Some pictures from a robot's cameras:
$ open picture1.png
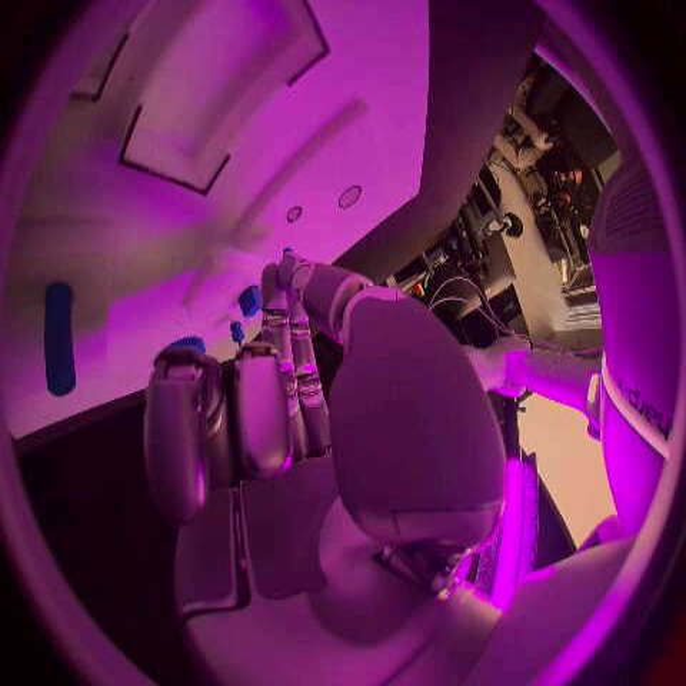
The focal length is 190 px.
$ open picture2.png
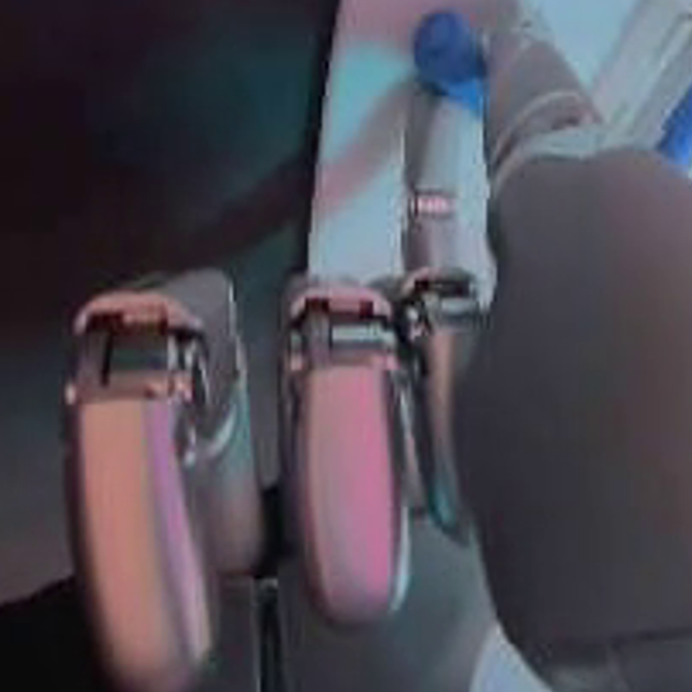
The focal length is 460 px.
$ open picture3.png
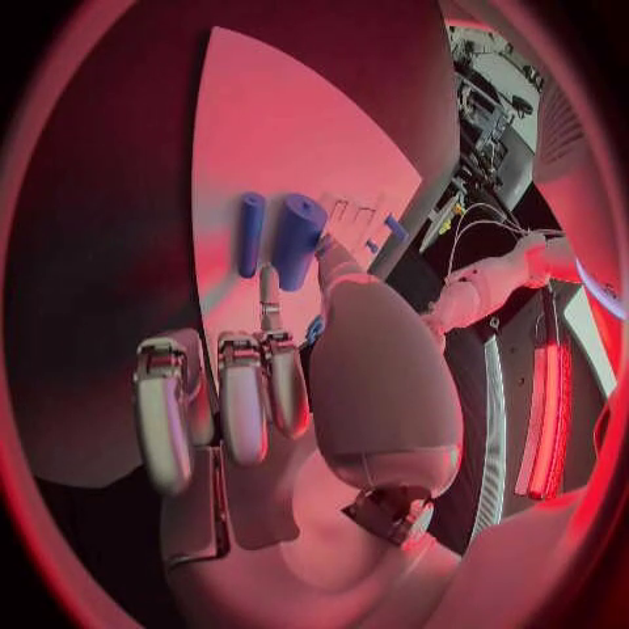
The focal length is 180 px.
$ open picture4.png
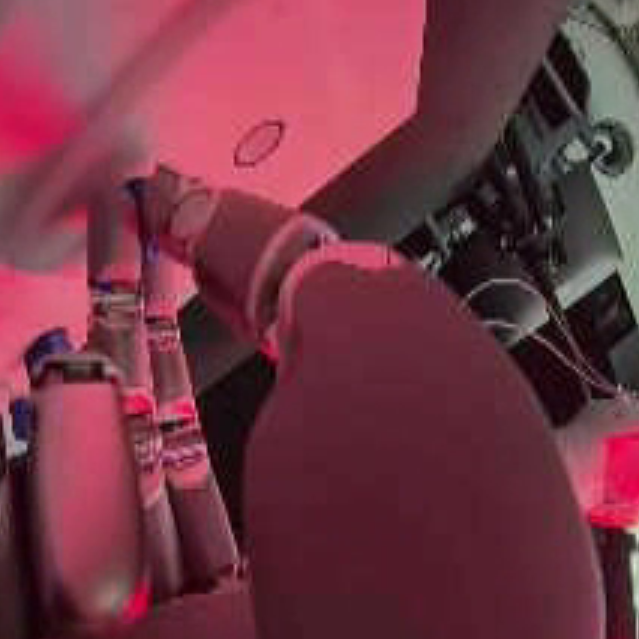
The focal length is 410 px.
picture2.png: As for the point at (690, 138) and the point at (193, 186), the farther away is the point at (690, 138).
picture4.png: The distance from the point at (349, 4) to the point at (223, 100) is five centimetres.
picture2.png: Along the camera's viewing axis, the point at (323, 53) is ten centimetres out.
